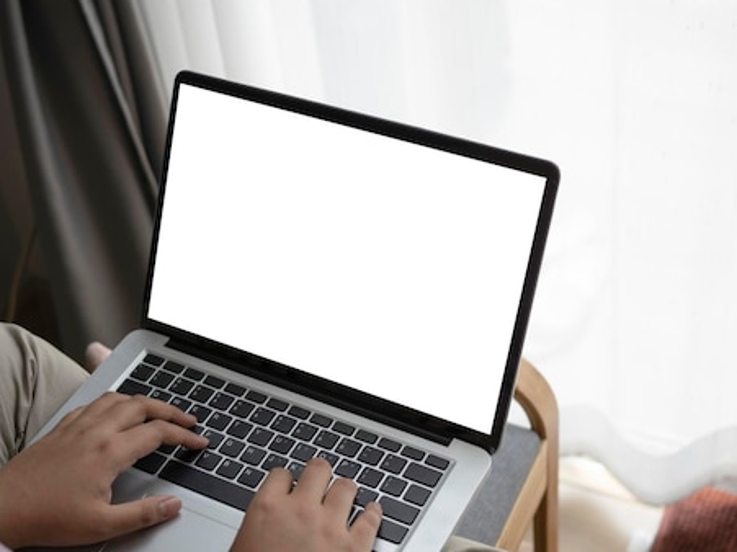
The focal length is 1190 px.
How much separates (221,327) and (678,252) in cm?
56

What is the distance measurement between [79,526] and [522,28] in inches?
27.9

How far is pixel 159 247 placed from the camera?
1.15m

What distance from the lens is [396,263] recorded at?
1047 millimetres

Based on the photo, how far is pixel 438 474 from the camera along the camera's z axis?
3.34 ft

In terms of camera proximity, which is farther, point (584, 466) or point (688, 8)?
point (584, 466)

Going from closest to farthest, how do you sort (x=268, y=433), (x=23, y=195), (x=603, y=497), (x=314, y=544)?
(x=314, y=544), (x=268, y=433), (x=603, y=497), (x=23, y=195)

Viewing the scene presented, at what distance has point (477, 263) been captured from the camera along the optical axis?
1.00m

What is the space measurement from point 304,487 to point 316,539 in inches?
2.3

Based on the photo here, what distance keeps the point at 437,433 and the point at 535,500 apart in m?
0.28

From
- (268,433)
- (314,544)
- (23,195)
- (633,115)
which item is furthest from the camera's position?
(23,195)

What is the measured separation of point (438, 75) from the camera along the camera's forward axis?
1.38 metres

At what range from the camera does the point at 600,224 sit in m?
1.41

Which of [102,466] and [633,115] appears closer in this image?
[102,466]

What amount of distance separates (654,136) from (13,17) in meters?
0.77

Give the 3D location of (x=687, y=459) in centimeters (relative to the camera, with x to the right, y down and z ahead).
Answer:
(41, 24, 155)

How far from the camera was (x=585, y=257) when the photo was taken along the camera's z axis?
145 cm

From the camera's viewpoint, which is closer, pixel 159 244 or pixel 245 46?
pixel 159 244

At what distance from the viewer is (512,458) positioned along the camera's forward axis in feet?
4.24

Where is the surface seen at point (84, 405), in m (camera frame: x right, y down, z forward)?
(-0.26, 0.12, 1.08)

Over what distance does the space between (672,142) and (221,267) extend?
1.70 ft

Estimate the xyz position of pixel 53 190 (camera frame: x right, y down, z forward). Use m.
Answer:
(-0.42, -0.11, 1.56)

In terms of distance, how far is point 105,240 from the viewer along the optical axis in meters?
1.66
